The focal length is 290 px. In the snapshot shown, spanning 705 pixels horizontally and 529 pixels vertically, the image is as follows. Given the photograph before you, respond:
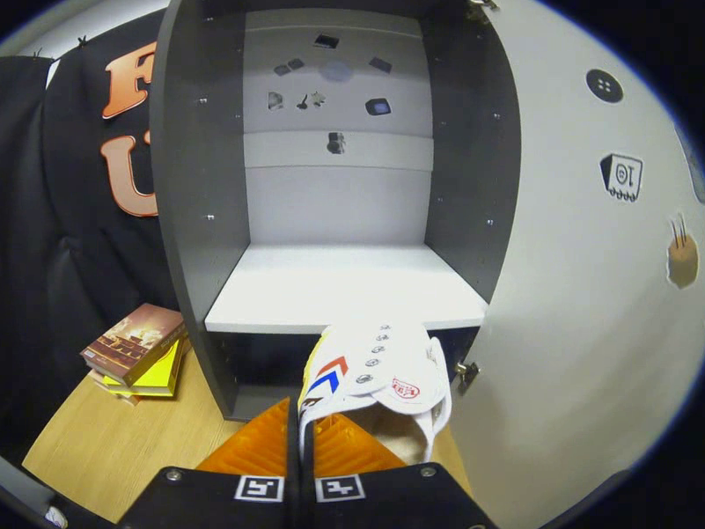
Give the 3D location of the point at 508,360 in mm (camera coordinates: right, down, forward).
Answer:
(177, 114, 268)

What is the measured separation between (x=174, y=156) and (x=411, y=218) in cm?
43.7

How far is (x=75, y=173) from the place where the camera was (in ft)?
1.75

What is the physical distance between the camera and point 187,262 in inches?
9.88

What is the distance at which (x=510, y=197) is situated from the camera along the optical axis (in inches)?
11.55

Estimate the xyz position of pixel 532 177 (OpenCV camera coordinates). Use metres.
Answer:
(0.189, -0.103, 0.240)

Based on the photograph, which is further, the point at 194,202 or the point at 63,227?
the point at 63,227

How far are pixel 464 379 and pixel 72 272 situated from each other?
3.583 ft

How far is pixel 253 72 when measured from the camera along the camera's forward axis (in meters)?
0.39

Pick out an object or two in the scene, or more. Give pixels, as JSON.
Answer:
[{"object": "shoe", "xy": [377, 371]}]

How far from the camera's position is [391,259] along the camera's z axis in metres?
0.48

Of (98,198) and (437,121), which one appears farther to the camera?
(98,198)

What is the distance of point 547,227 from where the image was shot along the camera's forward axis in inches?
8.90

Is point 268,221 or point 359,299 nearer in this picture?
point 359,299

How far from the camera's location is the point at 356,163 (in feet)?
1.61

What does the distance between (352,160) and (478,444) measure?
545 mm

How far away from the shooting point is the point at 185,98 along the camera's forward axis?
0.20 meters

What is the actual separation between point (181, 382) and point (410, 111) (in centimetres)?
80.1
